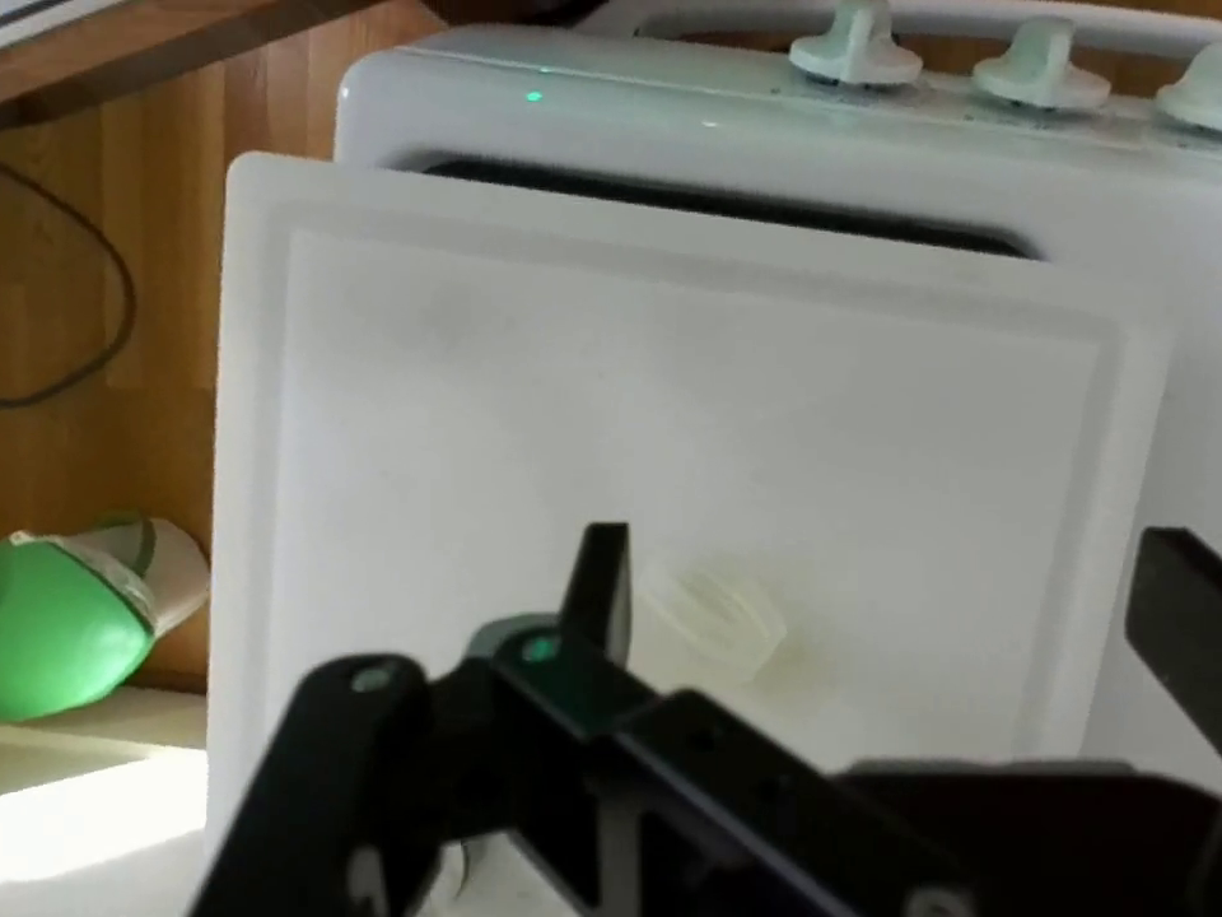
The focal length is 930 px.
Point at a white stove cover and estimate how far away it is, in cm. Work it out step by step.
Pixel: (850, 409)
Edges: (216, 491), (1132, 521)
Span in pixels = √((1132 − 216)² + (521 − 491)²) = 916 px
Actual span ≈ 28.8 cm
Distance = focal length × actual span ÷ span in pixels = 930 × 28.8 ÷ 916 = 29.2 cm
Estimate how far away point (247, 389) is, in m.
0.296
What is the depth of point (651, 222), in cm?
27.5
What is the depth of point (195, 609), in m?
1.368
